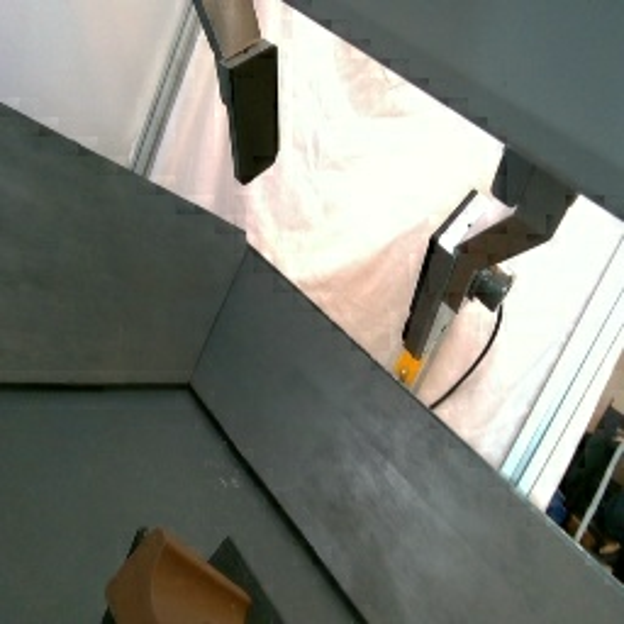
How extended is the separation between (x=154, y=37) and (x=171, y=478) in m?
0.89

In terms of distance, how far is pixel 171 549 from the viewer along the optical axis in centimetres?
17.1

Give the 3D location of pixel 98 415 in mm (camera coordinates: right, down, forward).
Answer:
(-211, 77, 388)

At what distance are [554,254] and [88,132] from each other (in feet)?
3.17

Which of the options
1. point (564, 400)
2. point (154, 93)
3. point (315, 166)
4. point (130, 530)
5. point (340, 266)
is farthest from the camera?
point (154, 93)

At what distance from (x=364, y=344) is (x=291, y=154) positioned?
325 millimetres

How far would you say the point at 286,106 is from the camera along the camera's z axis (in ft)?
2.51

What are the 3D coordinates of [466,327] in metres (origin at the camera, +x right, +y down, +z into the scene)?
(0.244, 0.015, 0.573)

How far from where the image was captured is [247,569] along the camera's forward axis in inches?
11.64

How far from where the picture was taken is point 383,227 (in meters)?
0.63

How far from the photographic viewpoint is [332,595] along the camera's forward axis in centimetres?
38.4

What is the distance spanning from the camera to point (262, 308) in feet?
1.92

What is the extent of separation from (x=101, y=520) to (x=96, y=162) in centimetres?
30.3

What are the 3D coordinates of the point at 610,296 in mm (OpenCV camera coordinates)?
(394, -18, 486)

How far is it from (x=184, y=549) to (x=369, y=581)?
0.872 feet

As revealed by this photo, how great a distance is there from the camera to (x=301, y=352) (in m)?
0.54

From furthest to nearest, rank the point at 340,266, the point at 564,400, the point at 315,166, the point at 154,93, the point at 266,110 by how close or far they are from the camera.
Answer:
the point at 154,93
the point at 315,166
the point at 340,266
the point at 564,400
the point at 266,110

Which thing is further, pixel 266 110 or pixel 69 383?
pixel 69 383

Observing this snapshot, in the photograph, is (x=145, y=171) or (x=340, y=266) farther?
(x=145, y=171)

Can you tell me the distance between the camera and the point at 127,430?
398mm

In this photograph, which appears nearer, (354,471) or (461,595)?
(461,595)

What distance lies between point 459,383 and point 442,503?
176 millimetres

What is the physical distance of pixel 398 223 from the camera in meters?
0.62
